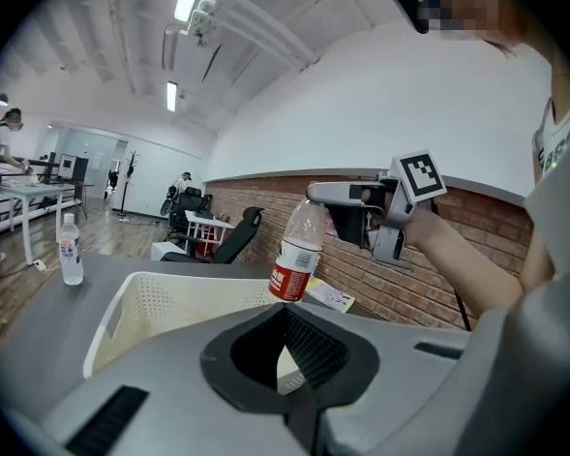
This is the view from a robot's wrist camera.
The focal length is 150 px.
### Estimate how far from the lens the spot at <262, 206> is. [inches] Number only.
58.9

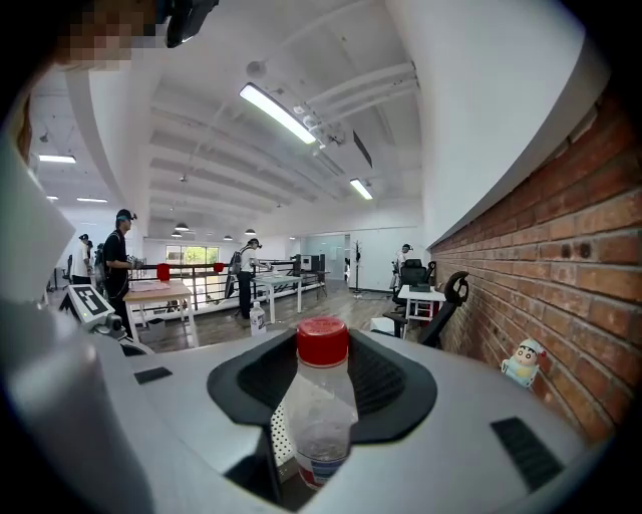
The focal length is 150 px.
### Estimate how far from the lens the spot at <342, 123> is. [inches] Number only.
77.3

